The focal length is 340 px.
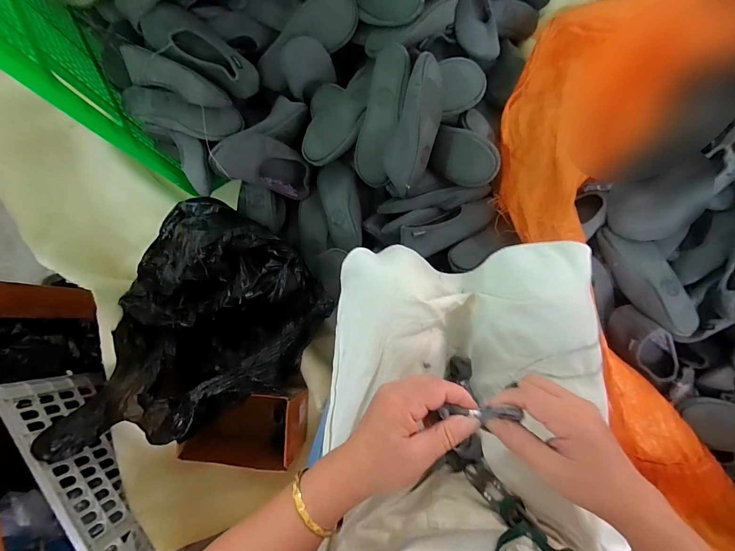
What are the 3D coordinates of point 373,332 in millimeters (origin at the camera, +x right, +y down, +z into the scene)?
(8, 67, 405)

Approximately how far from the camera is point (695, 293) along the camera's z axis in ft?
2.202

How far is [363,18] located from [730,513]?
3.787 ft

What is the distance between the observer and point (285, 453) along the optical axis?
25.96 inches

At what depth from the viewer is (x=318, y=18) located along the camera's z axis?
0.670 metres

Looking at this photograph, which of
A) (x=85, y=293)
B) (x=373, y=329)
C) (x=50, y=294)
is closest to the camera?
(x=373, y=329)

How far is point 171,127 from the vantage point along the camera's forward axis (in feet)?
2.267

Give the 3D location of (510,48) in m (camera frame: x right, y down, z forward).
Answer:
(0.347, -0.554, 0.832)

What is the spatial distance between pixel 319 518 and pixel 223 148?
620mm

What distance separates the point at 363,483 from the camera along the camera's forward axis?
11.09 inches

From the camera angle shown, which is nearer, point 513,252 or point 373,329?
point 373,329

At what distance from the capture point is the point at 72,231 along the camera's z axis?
0.857 m

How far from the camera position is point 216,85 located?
0.636 meters

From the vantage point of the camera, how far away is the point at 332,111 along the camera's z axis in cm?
68.9

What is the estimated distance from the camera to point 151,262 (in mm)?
744

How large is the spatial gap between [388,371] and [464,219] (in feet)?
1.351

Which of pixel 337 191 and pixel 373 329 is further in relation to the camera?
pixel 337 191

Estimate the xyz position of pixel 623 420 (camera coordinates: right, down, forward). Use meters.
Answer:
(0.446, 0.253, 0.596)

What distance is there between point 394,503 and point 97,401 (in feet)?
1.966

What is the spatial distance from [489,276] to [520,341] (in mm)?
111

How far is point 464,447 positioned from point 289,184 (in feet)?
2.087

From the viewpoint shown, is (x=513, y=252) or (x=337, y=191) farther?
(x=337, y=191)

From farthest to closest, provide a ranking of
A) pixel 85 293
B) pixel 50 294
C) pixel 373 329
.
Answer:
pixel 85 293, pixel 50 294, pixel 373 329
